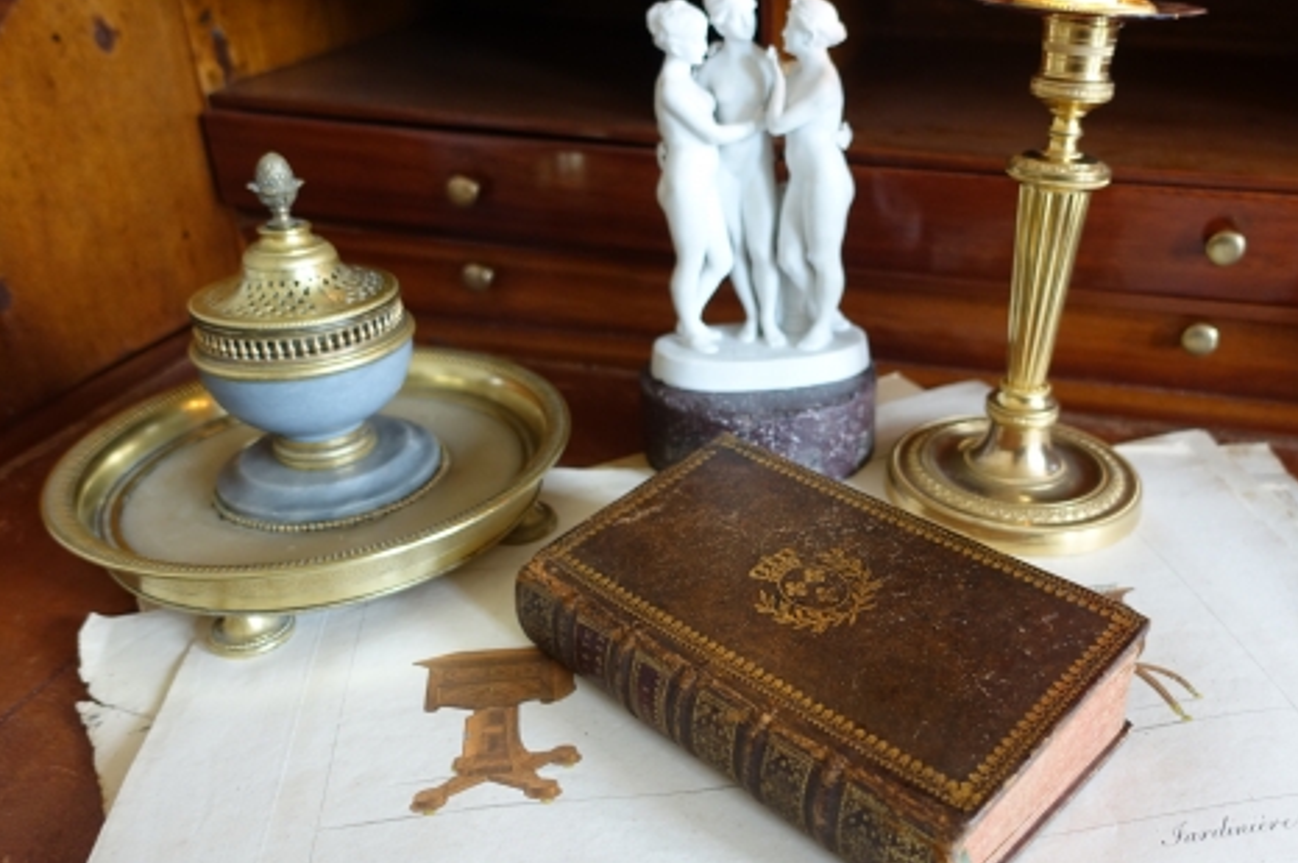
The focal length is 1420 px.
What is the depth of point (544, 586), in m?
0.536
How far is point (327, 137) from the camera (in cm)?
74.1
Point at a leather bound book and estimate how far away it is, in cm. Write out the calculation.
Pixel: (842, 661)
Edges: (552, 544), (1093, 766)
Size in the image = sqrt((1093 - 552)^2 + (766 - 544)^2) = 585 px
Physical size ≈ 20.4 cm
Depth = focal length * physical size / size in the image = 1420 * 20.4 / 585 = 49.5 cm
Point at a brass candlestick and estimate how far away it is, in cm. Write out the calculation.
Pixel: (1020, 418)
Edges: (1009, 547), (1082, 6)
Size in the image = sqrt((1082 - 1009)^2 + (547 - 6)^2) = 546 px
Physical size ≈ 24.1 cm
Depth = focal length * physical size / size in the image = 1420 * 24.1 / 546 = 62.7 cm
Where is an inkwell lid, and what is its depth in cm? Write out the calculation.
Pixel: (293, 302)
Edges: (201, 288), (413, 329)
Size in the image = sqrt((413 - 201)^2 + (329 - 288)^2) = 216 px
Physical size ≈ 8.4 cm
Depth = focal length * physical size / size in the image = 1420 * 8.4 / 216 = 55.2 cm
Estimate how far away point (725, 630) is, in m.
0.506
